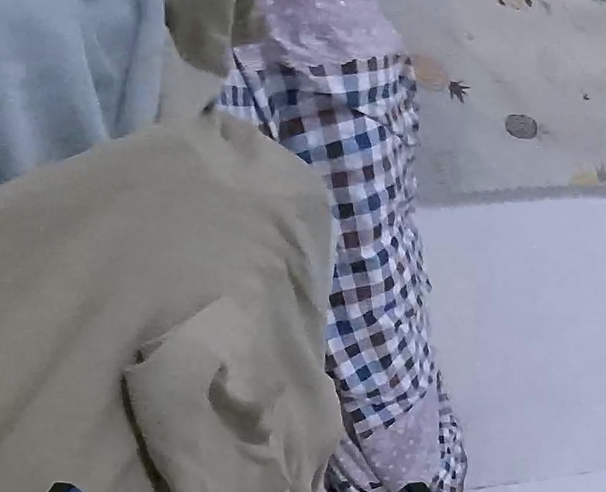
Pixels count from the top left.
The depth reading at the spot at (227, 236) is 9.4 inches.
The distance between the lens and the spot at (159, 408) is 6.4 inches.
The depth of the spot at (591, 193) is 45.3 inches.
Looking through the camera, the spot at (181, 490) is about 6.9 inches away.
